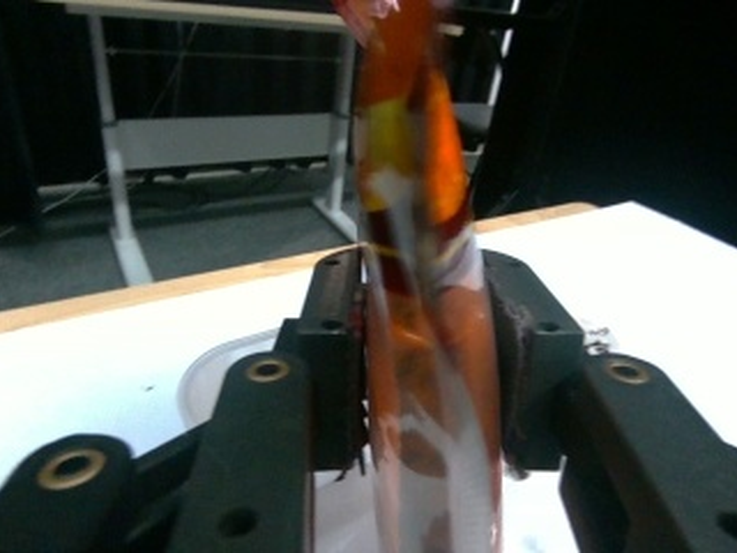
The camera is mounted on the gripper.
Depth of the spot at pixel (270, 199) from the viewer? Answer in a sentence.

The camera is separated from the spot at pixel (270, 199) by 2.06 m.

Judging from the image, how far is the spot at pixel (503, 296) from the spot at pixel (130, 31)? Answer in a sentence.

The 3D distance between the spot at pixel (503, 296) and the spot at pixel (130, 31) comes to 1.77 m.

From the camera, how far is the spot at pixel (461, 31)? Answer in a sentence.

From the lens, the spot at pixel (461, 31) is about 1.32 m away.

